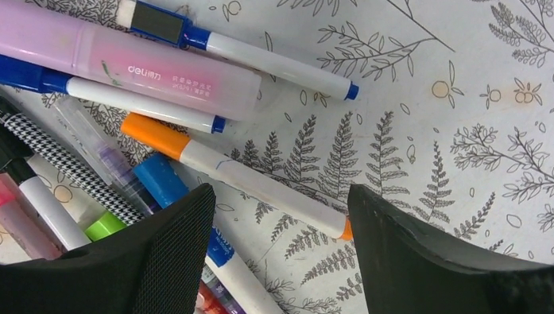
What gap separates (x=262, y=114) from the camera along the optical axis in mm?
166

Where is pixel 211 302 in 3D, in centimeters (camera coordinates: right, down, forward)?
(-3.4, 7.6, 18.2)

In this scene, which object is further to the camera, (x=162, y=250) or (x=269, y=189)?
(x=269, y=189)

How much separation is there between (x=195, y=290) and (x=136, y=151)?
0.272 feet

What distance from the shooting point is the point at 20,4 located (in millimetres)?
140

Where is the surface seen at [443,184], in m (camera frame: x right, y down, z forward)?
(0.086, 0.014, 0.175)

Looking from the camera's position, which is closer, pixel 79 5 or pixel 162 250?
pixel 162 250

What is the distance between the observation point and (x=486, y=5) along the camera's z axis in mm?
154

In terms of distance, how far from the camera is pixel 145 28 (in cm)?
14.5

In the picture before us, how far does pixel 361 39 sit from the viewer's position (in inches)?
6.21

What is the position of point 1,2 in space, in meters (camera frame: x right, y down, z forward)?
(-0.112, -0.063, 0.139)

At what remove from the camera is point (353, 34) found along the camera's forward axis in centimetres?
15.7

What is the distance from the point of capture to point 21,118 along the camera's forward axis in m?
0.161

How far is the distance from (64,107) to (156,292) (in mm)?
114

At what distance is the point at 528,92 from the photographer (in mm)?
163

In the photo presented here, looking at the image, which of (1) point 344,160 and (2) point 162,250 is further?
(1) point 344,160

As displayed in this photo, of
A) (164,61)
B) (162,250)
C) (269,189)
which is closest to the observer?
(162,250)

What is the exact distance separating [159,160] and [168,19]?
0.064 m

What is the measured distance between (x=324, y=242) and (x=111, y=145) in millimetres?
118

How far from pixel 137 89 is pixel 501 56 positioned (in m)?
0.169

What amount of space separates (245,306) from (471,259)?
5.36 inches

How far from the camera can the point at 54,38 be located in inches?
5.56

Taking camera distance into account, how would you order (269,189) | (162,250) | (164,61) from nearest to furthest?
(162,250)
(164,61)
(269,189)
